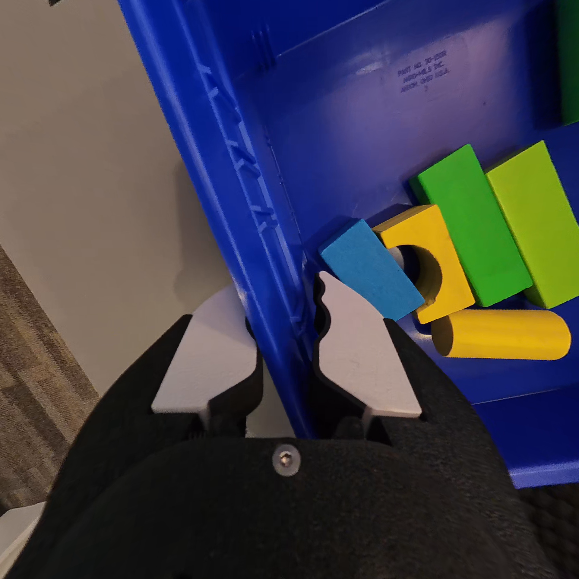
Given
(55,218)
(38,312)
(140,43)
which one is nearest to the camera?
(140,43)

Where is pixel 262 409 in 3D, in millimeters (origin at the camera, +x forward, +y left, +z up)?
(213, 24, -105)

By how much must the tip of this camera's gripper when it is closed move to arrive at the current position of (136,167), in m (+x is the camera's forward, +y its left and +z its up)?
(0.023, 0.104, 0.076)

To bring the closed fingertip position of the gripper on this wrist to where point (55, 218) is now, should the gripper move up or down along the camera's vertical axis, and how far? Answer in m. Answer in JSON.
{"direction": "up", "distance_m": 0.046}

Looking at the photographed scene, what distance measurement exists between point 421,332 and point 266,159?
154 millimetres

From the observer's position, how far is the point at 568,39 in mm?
120

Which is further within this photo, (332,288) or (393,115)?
(393,115)

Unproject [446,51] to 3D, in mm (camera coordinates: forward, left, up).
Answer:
(133, -86, 130)

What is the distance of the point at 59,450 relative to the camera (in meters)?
1.360

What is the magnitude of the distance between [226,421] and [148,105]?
193 mm

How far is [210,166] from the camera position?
7.3 cm

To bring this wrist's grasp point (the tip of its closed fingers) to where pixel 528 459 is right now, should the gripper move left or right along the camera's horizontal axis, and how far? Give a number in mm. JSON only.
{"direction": "right", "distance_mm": 143}

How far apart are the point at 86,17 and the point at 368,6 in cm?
16.5

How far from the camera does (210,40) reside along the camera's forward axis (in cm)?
10.7

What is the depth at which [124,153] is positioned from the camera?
165mm

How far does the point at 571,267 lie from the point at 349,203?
0.425 feet

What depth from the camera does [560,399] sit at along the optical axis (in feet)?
0.552

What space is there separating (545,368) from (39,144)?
0.390 m

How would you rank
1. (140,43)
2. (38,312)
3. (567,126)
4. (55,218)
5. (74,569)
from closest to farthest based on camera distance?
(74,569) → (140,43) → (567,126) → (55,218) → (38,312)

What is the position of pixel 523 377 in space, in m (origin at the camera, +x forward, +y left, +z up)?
(0.176, -0.169, -0.064)

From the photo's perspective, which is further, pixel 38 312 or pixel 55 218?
pixel 38 312

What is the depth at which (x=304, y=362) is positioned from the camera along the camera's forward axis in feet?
0.357

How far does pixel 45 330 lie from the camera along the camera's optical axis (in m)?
1.134

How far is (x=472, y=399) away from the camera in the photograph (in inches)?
7.26

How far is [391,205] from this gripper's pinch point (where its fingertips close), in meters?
0.081

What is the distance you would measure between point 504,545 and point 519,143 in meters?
0.188

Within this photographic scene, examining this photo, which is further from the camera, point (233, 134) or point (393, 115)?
point (393, 115)
